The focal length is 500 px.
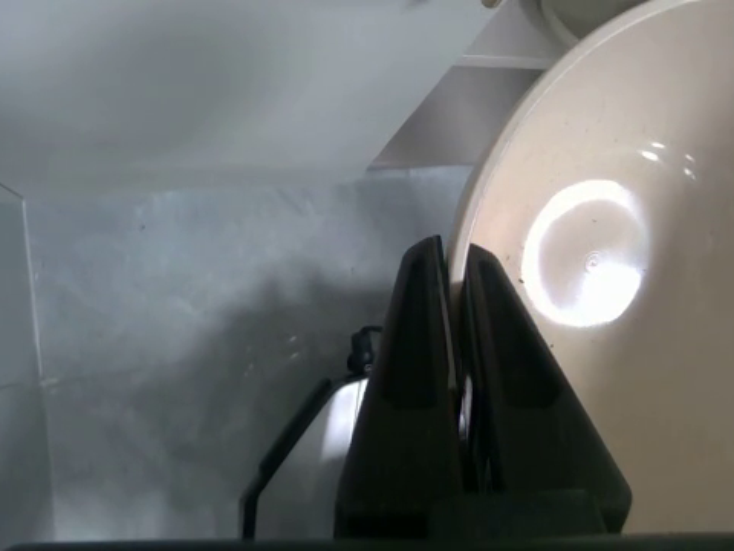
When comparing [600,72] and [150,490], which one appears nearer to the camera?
[600,72]

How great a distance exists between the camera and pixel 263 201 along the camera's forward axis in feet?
2.564

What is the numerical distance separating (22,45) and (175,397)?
51.3 centimetres

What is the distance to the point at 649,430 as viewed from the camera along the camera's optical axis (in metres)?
0.173

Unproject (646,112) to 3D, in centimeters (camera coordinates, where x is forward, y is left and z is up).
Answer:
(15.3, -9.0, 5.3)

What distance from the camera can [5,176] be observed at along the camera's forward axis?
52.9cm

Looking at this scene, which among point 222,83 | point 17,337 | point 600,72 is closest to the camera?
point 600,72

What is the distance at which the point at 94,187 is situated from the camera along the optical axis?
61.2cm

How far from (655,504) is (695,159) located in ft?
0.394

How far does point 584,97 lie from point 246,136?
42.1 centimetres

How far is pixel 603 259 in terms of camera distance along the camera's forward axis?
7.08 inches

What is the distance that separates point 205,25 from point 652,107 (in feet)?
0.871

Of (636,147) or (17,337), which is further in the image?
(17,337)

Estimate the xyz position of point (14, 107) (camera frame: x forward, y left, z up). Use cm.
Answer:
(38.7, 25.6, 12.2)

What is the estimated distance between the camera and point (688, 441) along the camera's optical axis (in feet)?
0.554

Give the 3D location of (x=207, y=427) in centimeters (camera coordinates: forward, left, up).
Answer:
(72.8, 22.6, -21.8)

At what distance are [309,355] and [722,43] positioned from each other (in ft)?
2.304

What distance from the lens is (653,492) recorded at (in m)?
0.160

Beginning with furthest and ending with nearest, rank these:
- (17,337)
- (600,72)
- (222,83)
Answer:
(17,337) → (222,83) → (600,72)

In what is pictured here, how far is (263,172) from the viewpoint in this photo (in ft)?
2.110

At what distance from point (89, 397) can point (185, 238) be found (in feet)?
0.806

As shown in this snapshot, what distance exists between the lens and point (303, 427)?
0.545 metres

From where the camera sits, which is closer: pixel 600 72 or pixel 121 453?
pixel 600 72
